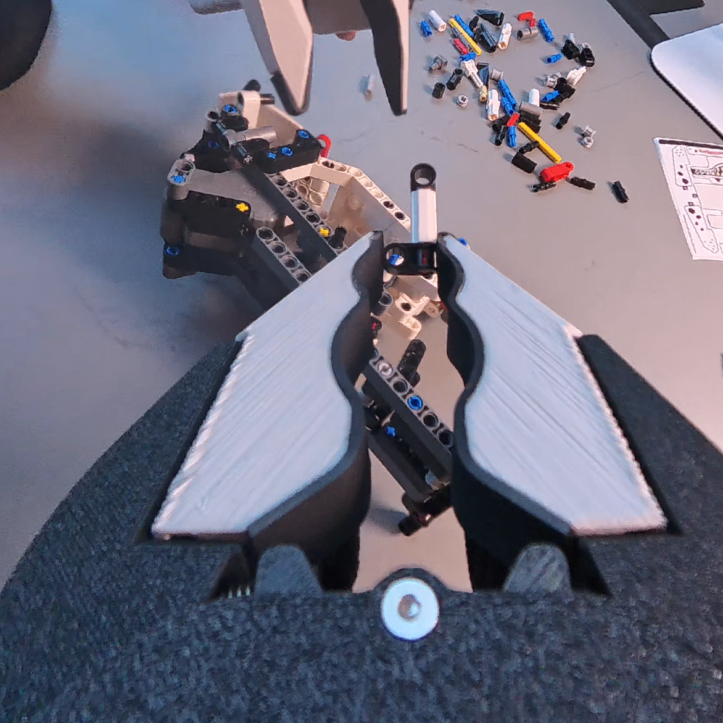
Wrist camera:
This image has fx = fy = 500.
In terms of distance to the camera, which is greater: the surface at (311,155) or the surface at (424,42)?
[a] the surface at (424,42) [b] the surface at (311,155)
a
How far away does the model near (271,203) sit from the point where this was shot?
[a] 0.383 metres [b] 0.758 metres [c] 0.194 metres [d] 1.499 metres
c
Find the depth of the surface at (37,441).
[a] 0.229 metres [b] 0.382 metres
a
